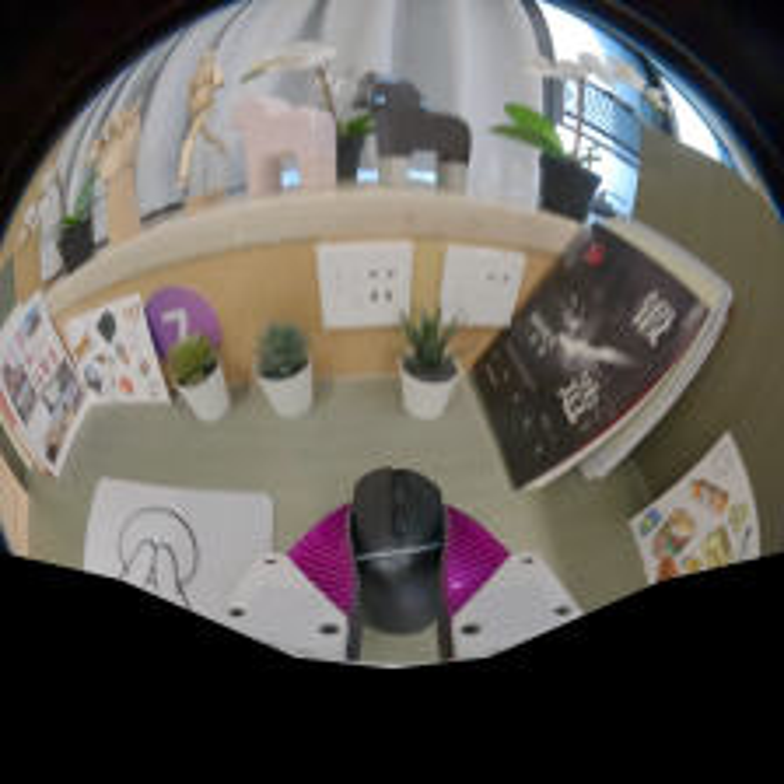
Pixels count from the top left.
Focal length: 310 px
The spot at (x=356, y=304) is 101 millimeters above the work surface.
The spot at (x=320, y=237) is 169 millimeters above the work surface.
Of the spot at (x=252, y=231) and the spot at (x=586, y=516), the spot at (x=586, y=516) is lower.
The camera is 243 millimeters above the work surface.
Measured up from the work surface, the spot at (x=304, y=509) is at 0 millimeters.
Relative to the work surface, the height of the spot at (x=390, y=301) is 103 millimeters.
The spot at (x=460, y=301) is 102 millimeters above the work surface.
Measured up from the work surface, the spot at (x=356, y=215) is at 188 millimeters.
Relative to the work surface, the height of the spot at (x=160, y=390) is 17 millimeters.
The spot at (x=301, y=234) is 174 millimeters above the work surface.
